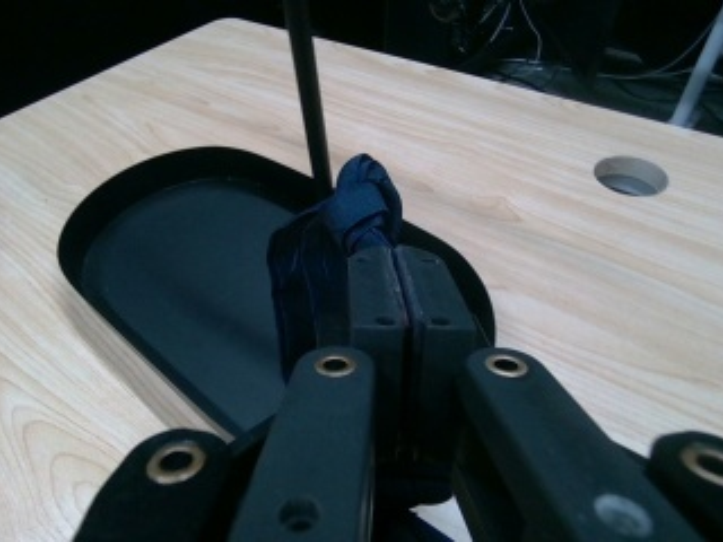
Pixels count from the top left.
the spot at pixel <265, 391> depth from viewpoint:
25.4 cm.
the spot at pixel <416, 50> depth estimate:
148.1 cm.
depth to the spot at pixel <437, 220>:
34.0 cm.
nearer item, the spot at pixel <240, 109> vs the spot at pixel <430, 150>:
The spot at pixel <430, 150>.
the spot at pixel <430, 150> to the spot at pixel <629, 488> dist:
36.9 cm.
